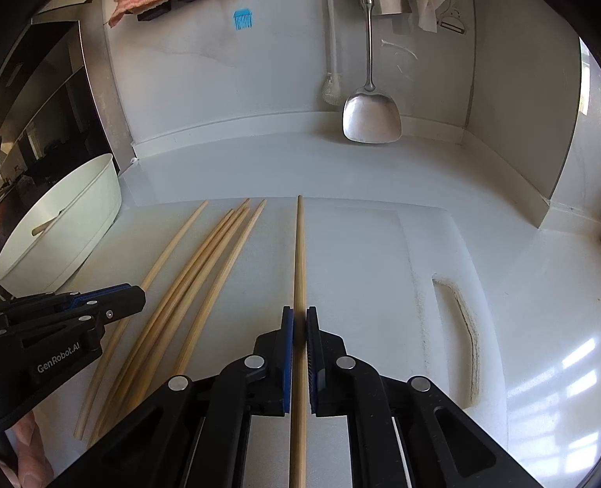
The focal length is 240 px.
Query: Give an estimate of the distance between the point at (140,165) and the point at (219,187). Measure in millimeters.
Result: 294 millimetres
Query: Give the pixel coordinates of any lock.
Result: Not in frame
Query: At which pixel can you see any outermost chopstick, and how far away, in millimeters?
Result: (299,260), 156 millimetres
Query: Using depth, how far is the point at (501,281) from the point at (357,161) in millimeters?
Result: 230 millimetres
